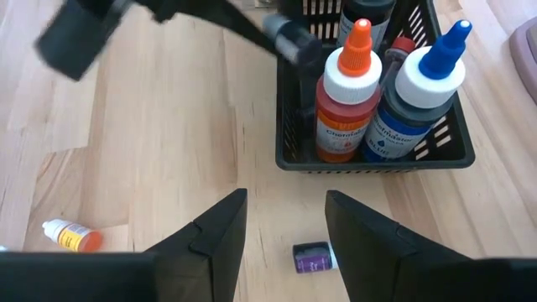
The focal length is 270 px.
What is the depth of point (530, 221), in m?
0.186
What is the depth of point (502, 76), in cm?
22.7
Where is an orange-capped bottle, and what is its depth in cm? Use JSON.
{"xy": [346, 92], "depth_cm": 13.3}
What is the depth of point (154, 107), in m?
0.260
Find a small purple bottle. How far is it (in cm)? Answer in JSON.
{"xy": [312, 257], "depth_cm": 18.1}
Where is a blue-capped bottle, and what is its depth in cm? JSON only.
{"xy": [424, 92], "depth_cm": 12.7}
